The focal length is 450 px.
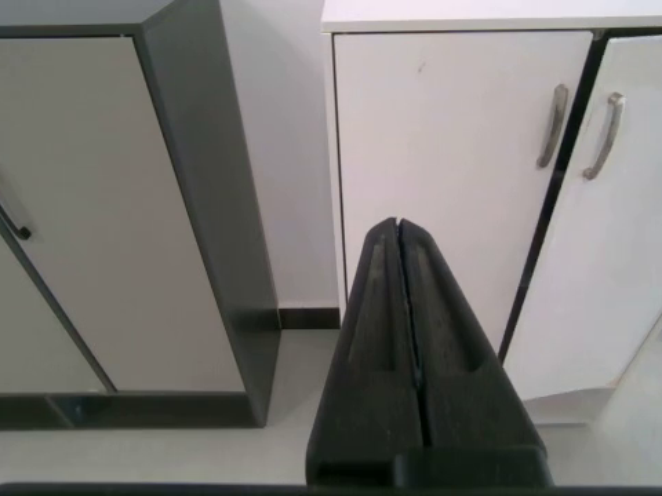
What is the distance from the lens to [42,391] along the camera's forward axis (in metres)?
0.802

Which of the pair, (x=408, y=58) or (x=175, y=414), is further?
(x=175, y=414)

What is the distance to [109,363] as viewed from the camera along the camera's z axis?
2.445 feet

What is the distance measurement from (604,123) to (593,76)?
53 mm

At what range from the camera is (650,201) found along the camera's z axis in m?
0.493

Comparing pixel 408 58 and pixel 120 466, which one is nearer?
pixel 408 58

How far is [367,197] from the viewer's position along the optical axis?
0.515m

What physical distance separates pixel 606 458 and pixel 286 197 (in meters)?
0.767

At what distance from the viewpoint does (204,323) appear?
672mm

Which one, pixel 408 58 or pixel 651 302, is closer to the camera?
pixel 408 58

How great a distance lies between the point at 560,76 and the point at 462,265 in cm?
24.8

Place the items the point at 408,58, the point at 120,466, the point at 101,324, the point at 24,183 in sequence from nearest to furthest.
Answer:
1. the point at 408,58
2. the point at 24,183
3. the point at 101,324
4. the point at 120,466

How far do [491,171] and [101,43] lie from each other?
404 mm

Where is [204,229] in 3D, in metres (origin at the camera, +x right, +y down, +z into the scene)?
(-0.159, -0.023, 0.580)

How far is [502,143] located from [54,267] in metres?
0.581

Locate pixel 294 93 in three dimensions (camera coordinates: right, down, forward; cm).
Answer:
(-5.6, -24.4, 71.7)

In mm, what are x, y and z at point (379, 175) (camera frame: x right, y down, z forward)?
(55, -80, 495)

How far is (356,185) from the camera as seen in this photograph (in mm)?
507

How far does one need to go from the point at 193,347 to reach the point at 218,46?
44.7cm

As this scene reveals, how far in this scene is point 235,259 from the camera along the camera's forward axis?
70.9cm

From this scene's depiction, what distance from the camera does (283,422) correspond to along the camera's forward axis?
88.2 cm

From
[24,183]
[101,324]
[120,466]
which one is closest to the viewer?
[24,183]

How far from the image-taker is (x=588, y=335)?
0.650 m
